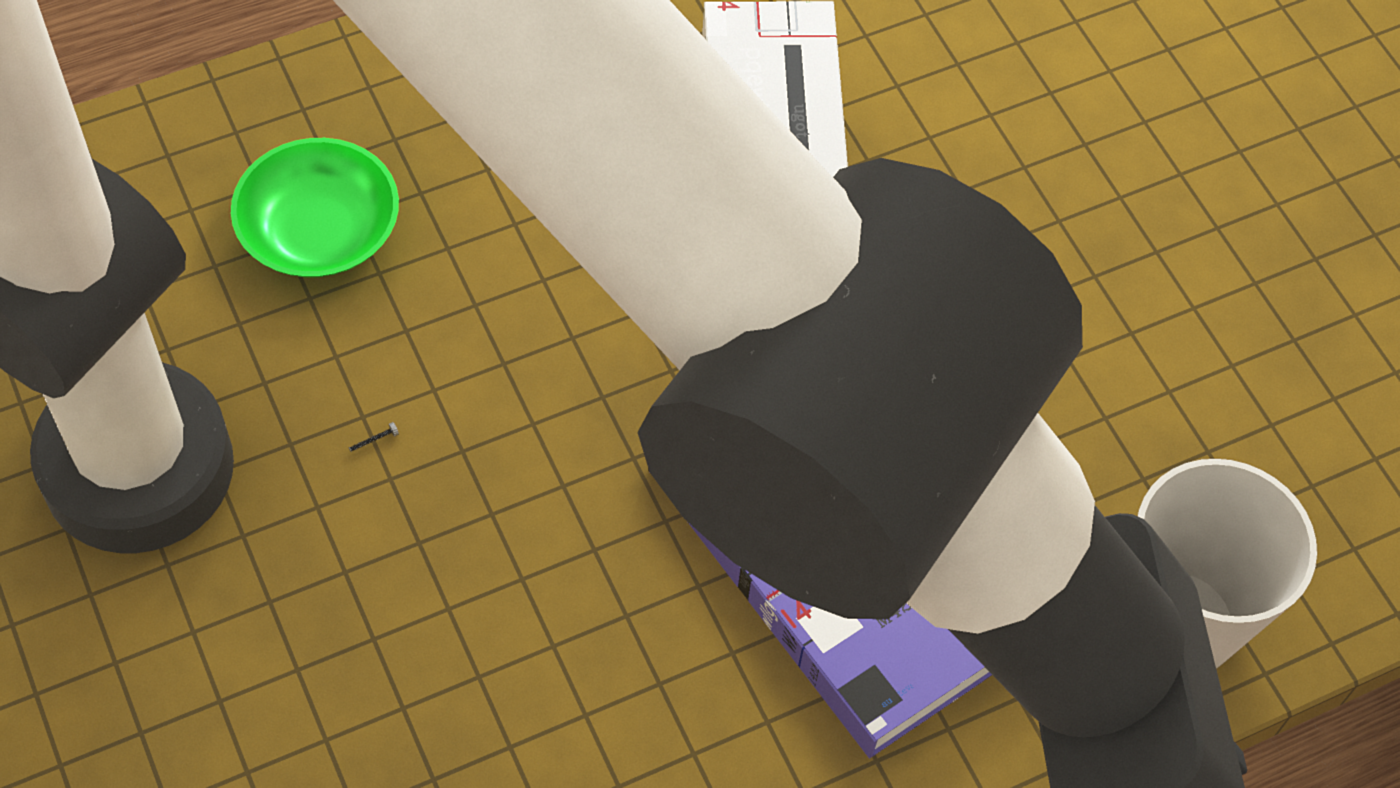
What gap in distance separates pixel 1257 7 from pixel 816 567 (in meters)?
0.887

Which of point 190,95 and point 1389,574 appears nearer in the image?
point 1389,574

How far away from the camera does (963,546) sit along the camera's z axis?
0.512 m

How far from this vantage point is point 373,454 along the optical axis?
1.122 metres

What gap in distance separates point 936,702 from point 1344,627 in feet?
0.703

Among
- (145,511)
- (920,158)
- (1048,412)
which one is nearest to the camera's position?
(145,511)

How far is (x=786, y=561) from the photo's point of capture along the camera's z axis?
506 millimetres

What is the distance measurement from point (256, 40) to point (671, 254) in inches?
72.32

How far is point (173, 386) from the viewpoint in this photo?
109.7cm

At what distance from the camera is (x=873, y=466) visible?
0.464 meters

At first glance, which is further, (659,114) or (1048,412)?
(1048,412)

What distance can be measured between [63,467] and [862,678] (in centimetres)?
40.3

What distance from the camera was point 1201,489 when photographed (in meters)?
1.043

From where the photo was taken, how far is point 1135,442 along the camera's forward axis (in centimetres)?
114.3

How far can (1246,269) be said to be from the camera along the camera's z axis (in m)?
1.199

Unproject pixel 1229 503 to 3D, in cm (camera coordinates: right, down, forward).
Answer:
(25.3, 5.2, 104.9)

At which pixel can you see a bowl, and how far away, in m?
[314, 207], 1.189 m

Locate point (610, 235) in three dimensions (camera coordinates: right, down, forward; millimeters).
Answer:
(-20, -35, 483)
